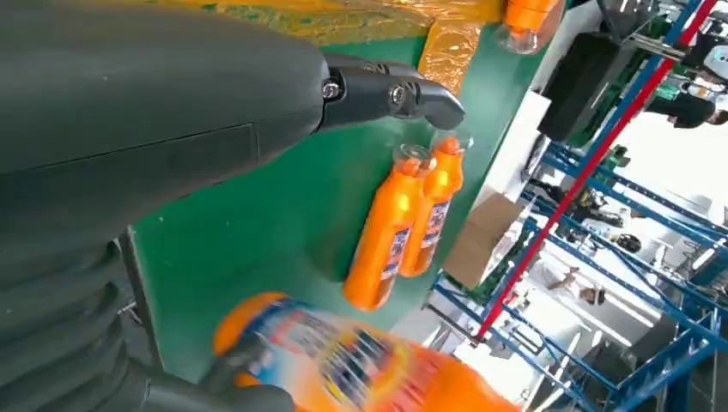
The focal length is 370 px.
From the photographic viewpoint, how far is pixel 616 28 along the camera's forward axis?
733 mm

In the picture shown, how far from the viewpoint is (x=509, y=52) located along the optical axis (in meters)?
0.60

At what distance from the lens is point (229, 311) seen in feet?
1.35

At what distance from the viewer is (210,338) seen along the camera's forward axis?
16.07 inches

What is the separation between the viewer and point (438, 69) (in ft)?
1.53

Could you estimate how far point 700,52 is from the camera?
1.95 meters

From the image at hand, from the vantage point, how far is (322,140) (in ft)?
1.24

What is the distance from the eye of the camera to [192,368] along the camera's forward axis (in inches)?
16.28
